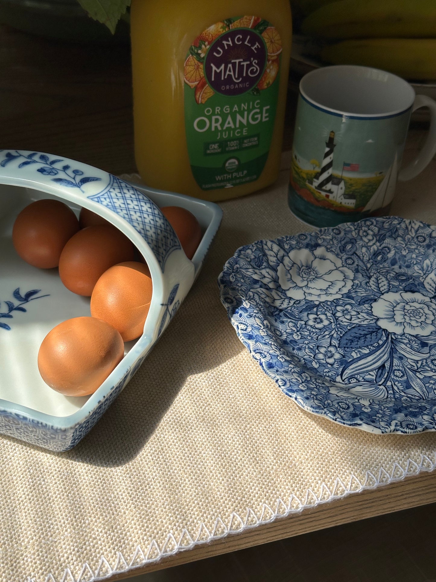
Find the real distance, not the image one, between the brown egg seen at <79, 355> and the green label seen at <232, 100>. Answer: ~0.237 m
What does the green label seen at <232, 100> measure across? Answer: ~0.068 m
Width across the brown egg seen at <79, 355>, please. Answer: ~0.044 m
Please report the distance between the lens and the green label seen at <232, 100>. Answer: ~0.601 m
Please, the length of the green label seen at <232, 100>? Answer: ~0.129 m
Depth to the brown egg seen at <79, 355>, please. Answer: ~0.479 m
